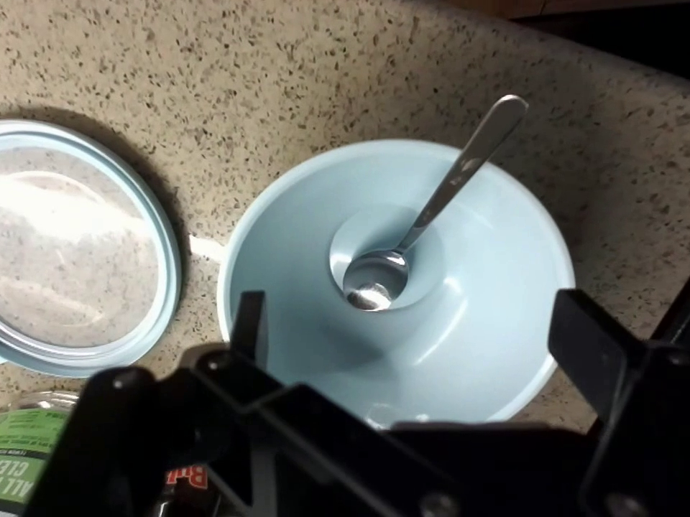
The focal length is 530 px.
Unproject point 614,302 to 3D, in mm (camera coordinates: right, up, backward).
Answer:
(179, -30, -363)

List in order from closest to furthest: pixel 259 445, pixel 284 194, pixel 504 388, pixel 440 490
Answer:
pixel 440 490 → pixel 259 445 → pixel 284 194 → pixel 504 388

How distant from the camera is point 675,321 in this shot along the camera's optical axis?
0.365 meters

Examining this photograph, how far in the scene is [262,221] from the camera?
26.9cm

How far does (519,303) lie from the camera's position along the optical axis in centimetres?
30.1

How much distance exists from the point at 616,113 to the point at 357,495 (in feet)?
1.017

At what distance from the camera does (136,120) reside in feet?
1.065

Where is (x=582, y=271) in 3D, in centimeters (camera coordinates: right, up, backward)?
(15.5, -0.9, -35.5)

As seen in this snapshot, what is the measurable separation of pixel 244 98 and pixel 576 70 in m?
0.192

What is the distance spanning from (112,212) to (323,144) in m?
0.150

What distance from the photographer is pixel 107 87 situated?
12.49 inches

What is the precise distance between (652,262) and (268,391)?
329 mm

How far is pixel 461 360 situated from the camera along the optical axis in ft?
1.102

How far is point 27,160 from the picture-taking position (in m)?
0.335

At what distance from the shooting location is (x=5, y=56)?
0.312m

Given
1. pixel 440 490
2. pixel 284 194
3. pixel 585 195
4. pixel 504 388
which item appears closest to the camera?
pixel 440 490

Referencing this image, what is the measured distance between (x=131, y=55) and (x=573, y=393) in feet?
1.240

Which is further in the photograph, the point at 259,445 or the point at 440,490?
the point at 259,445

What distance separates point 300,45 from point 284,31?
12 mm

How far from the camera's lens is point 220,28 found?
11.92 inches

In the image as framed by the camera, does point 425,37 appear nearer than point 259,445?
No

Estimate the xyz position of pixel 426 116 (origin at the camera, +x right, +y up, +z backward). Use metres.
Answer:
(0.048, 0.085, -0.320)

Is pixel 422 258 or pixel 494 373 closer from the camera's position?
pixel 494 373
